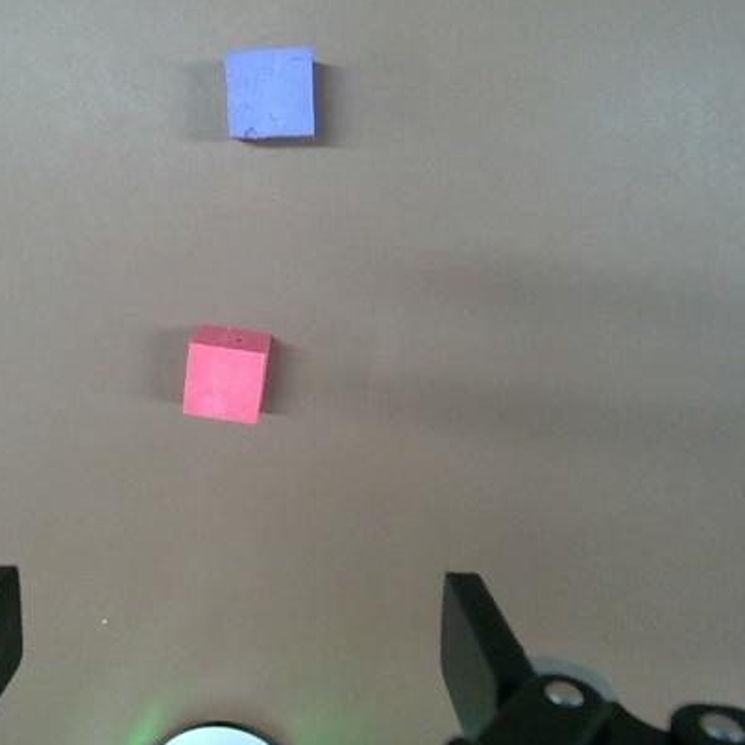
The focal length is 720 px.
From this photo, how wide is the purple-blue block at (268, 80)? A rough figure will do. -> 6 centimetres
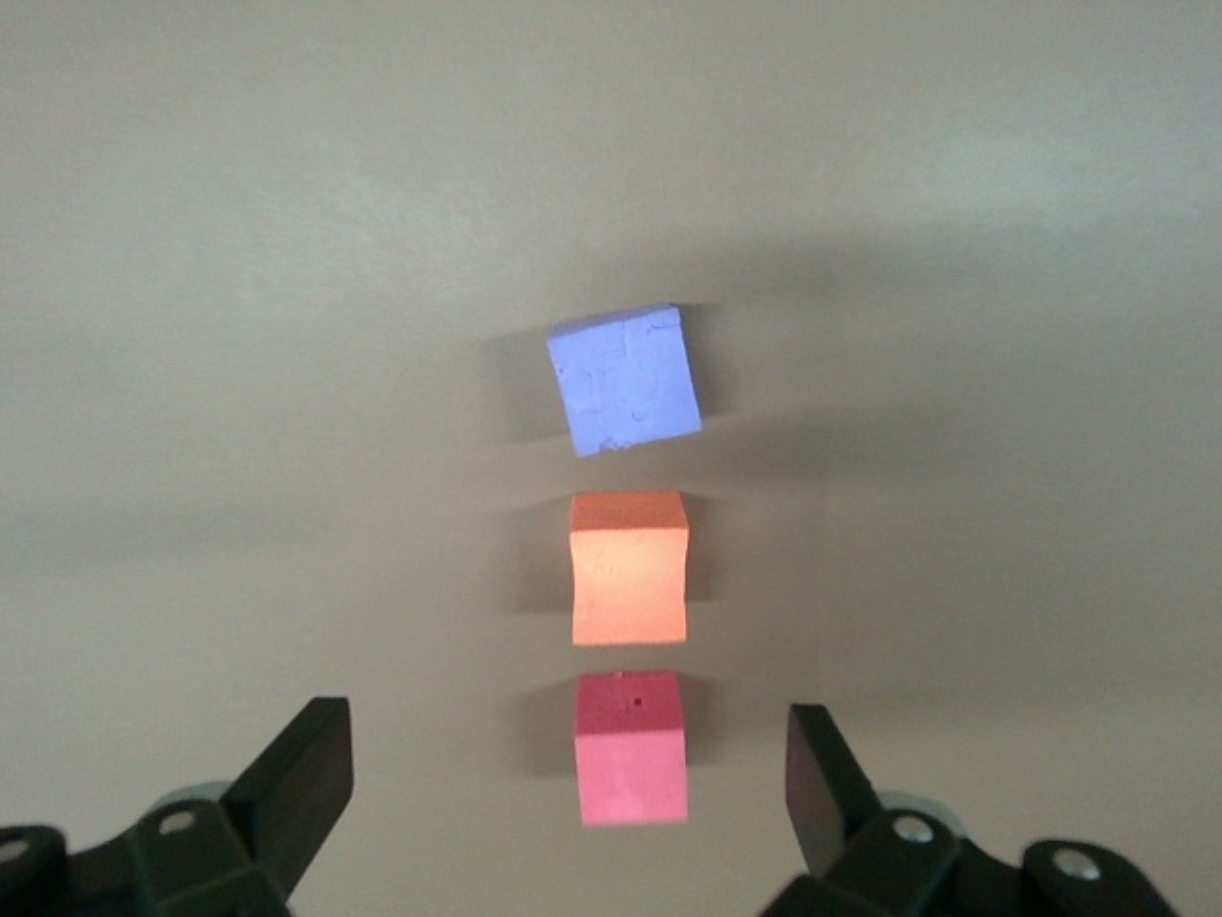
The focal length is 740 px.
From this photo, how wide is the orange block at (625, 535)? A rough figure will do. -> 6 centimetres
